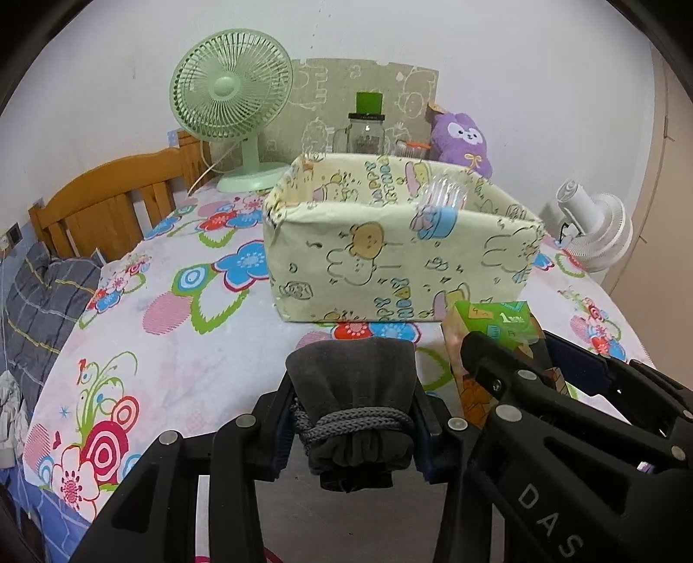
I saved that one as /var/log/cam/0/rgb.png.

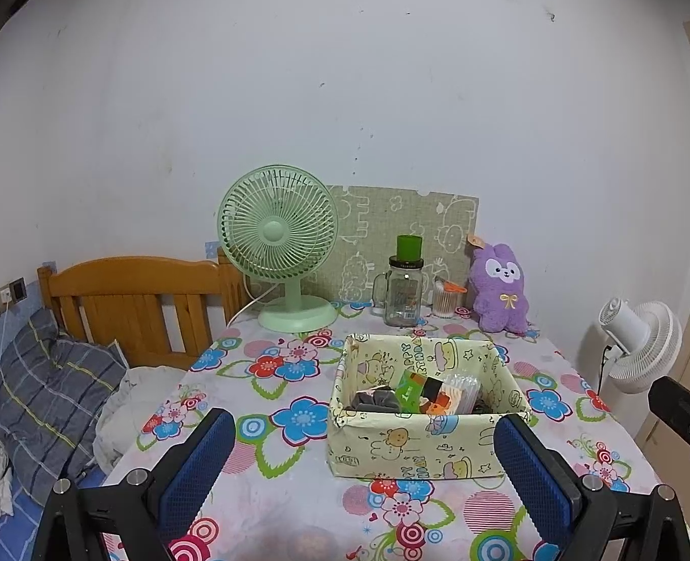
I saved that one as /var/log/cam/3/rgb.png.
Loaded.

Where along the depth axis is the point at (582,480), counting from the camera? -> The z-distance from the camera to the point at (582,480) is 2.1 inches.
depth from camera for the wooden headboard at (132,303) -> The depth at the wooden headboard at (132,303) is 31.3 inches.
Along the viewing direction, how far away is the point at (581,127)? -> In camera coordinates, the point at (581,127) has a depth of 23.7 inches.
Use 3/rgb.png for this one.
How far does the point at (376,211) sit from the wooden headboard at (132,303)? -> The distance from the wooden headboard at (132,303) to the point at (376,211) is 29.9 inches.
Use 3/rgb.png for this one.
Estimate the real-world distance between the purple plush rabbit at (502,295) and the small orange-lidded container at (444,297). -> The Euclidean distance from the purple plush rabbit at (502,295) to the small orange-lidded container at (444,297) measures 5.2 inches.
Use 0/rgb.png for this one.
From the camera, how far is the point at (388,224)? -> The point at (388,224) is at a depth of 5.6 inches.
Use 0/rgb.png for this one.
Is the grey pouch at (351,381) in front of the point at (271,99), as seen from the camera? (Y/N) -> Y
